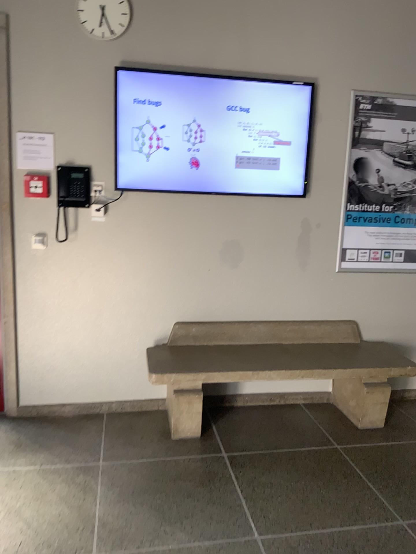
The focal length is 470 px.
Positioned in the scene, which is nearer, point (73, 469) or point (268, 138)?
point (73, 469)

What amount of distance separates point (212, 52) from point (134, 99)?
23.1 inches

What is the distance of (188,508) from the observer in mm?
2186

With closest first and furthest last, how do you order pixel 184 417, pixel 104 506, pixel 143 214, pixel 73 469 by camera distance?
pixel 104 506, pixel 73 469, pixel 184 417, pixel 143 214

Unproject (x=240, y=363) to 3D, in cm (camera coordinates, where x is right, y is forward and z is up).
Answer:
(19, 285, -54)

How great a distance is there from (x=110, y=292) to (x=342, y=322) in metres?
1.64

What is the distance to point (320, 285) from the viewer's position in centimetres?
331

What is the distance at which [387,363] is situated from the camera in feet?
9.75

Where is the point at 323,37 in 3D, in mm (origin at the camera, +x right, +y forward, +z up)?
(741, 3029, 1552)

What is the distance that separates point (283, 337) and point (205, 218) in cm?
97

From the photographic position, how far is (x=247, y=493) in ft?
7.56

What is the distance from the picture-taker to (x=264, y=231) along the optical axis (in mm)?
3176

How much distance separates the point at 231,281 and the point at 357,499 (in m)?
1.51

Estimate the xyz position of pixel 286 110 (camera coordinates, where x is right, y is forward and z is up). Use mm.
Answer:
(499, 3016, 1069)

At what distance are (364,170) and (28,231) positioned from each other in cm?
226

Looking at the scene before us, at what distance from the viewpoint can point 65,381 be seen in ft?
10.1

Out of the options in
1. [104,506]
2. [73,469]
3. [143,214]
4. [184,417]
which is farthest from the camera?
[143,214]

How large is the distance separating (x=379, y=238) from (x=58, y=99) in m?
2.32

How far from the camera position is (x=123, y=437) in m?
2.84

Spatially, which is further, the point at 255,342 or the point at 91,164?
the point at 255,342

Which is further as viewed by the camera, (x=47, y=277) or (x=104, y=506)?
(x=47, y=277)

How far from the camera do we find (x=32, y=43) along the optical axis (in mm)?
2725

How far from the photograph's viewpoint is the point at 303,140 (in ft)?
10.2
